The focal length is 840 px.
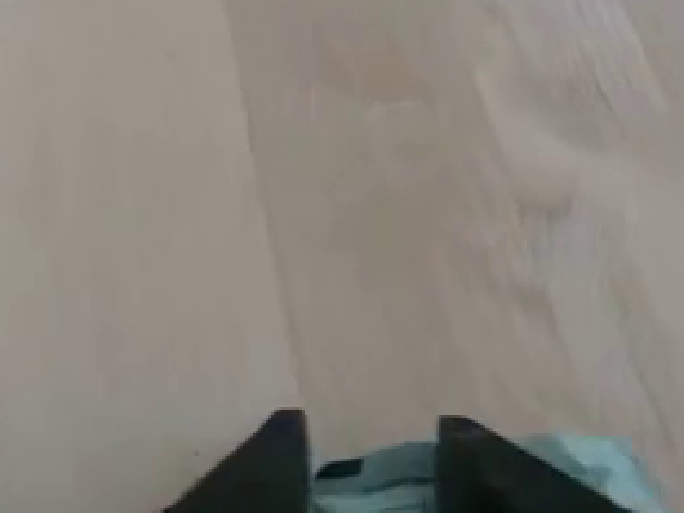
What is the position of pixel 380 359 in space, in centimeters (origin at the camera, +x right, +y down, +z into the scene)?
(0.5, 1.4, 11.6)

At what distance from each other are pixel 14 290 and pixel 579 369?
8.3cm

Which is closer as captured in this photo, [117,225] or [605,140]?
[117,225]

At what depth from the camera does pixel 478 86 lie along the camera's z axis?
0.145m

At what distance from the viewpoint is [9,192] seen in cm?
10.8

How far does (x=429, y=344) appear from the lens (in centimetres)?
12.0

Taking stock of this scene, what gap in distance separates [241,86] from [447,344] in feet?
0.164

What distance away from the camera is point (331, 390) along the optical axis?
0.364 feet

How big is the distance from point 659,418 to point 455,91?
0.062 meters

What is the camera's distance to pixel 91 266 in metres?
0.107

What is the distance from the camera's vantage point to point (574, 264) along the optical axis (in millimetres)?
137

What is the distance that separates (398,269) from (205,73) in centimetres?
4.2

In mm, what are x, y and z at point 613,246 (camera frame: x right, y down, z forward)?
(45, -1, 142)

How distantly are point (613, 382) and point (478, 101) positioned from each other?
2.00 inches

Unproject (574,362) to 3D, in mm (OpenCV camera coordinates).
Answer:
(35, 16, 129)

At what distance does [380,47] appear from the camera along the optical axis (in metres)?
0.141

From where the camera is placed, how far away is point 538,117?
0.147 m

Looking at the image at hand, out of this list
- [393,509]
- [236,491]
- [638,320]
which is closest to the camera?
[236,491]

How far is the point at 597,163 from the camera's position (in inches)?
5.86

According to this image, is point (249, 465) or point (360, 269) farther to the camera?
point (360, 269)

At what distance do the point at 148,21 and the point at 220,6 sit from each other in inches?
0.49

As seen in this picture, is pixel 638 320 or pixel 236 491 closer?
pixel 236 491

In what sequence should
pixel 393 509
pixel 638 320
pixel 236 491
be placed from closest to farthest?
pixel 236 491 < pixel 393 509 < pixel 638 320
